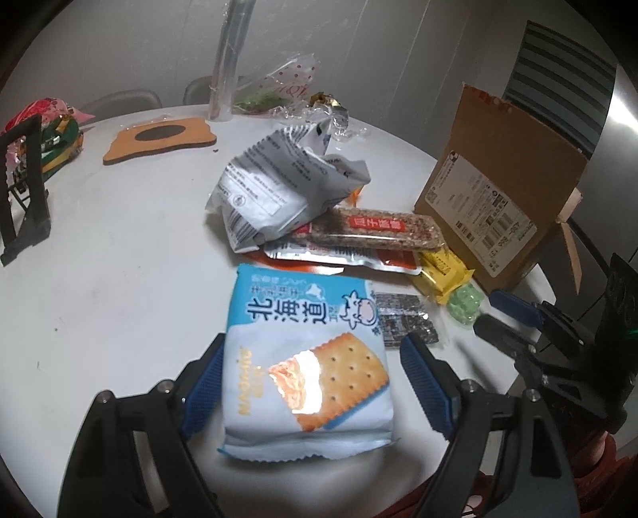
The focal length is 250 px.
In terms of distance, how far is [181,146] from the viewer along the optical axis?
28.9 centimetres

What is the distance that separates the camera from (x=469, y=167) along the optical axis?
8.07 inches

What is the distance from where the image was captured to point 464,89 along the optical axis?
16.5 cm

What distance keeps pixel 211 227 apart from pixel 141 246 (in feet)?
0.204

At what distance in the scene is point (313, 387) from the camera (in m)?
0.081

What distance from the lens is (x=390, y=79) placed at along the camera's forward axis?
3.428ft

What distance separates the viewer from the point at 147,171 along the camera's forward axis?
22.8cm

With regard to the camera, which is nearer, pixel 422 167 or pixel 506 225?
pixel 506 225

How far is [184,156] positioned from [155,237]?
0.170 m

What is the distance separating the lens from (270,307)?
99mm

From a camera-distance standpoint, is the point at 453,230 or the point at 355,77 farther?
the point at 355,77

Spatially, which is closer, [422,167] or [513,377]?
[513,377]

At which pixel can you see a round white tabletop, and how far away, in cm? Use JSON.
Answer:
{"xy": [120, 247], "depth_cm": 14.8}

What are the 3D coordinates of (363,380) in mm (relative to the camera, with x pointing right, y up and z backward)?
(18, -43, -86)

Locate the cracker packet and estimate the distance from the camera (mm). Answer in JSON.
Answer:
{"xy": [307, 367], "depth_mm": 86}

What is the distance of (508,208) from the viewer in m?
0.177

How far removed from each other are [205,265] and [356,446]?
147mm

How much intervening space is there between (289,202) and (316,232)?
30 millimetres

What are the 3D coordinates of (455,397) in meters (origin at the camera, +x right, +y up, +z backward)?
(0.047, -0.044, -0.065)
